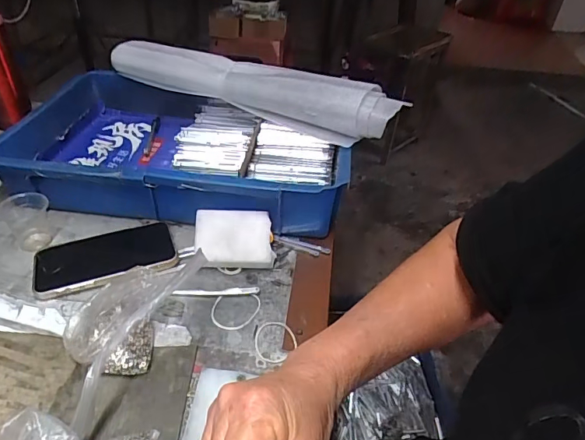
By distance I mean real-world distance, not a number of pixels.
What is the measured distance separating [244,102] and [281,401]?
0.41m

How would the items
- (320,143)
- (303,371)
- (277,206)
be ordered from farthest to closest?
(320,143)
(277,206)
(303,371)

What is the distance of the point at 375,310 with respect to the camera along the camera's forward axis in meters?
0.33

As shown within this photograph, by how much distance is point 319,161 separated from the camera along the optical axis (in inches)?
20.66

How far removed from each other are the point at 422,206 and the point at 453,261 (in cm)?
125.9

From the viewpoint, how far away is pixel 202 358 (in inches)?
15.26

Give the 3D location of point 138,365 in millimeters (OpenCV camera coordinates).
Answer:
(-130, 123, 367)

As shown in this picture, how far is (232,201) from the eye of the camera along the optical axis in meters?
0.48

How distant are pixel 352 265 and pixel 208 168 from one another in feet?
2.85

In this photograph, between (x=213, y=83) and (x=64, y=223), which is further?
(x=213, y=83)

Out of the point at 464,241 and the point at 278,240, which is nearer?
the point at 464,241

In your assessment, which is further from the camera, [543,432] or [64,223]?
[64,223]

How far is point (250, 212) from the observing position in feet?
1.59

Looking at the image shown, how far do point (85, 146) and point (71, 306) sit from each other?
30.5 cm

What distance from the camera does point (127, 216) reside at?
0.53 meters

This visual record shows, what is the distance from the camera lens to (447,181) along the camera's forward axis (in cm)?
171.5

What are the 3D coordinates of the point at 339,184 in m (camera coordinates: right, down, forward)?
(0.047, -0.036, 0.465)

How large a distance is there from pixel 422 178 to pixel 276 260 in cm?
132.4

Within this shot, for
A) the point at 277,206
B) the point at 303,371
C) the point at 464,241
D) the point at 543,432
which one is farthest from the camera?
the point at 277,206

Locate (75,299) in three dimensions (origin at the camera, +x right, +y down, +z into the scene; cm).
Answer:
(-21.7, 7.9, 43.1)

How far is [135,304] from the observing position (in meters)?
0.38

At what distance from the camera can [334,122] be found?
20.42 inches

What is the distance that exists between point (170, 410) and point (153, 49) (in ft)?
1.61
